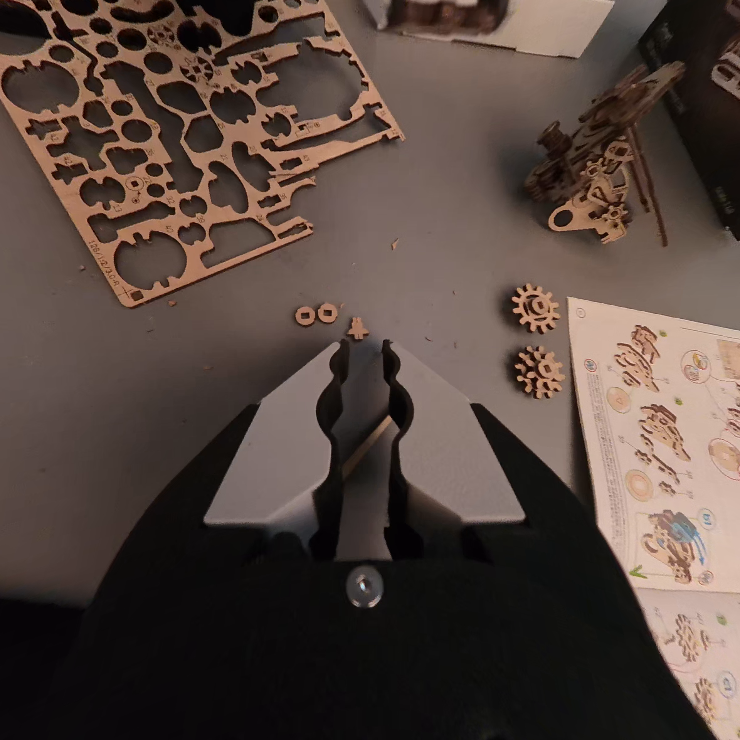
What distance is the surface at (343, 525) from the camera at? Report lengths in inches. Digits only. 5.4
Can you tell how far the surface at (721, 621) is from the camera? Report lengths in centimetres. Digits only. 14.9
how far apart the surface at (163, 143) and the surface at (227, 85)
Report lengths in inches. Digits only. 1.9
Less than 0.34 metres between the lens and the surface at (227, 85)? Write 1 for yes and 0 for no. 1
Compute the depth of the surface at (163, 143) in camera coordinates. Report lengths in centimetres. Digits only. 16.4
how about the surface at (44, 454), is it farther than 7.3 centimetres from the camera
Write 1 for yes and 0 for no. 1
